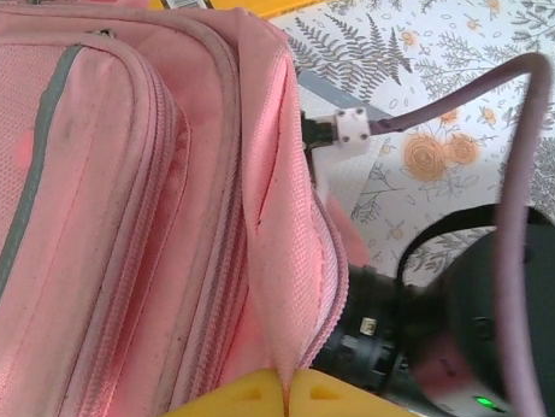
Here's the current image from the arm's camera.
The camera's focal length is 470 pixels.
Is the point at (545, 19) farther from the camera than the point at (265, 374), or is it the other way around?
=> point at (545, 19)
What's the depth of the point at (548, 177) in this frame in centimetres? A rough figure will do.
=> 45
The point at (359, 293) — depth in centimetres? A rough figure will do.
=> 21
